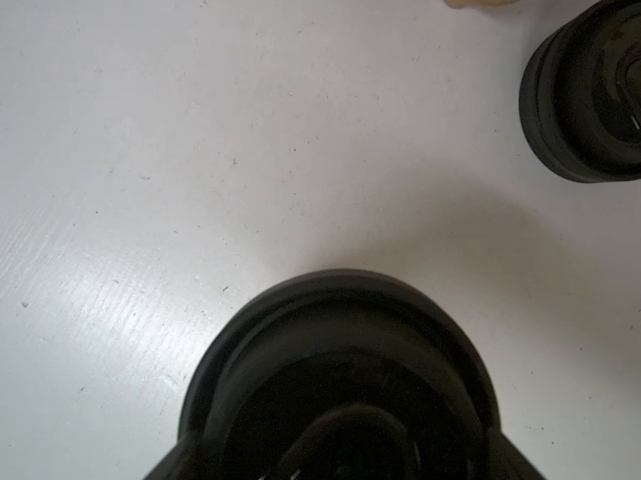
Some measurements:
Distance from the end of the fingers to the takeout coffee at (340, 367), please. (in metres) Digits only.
0.027
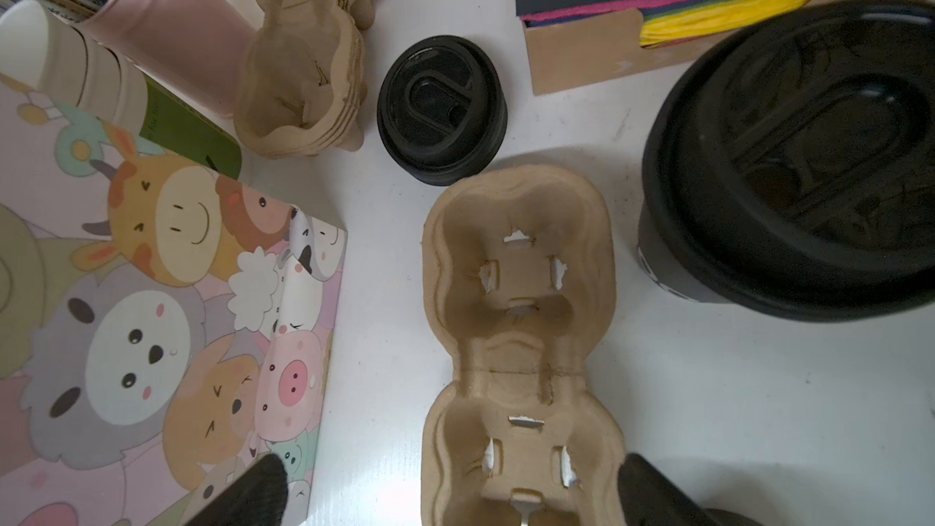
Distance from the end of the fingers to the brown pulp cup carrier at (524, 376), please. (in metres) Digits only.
0.098
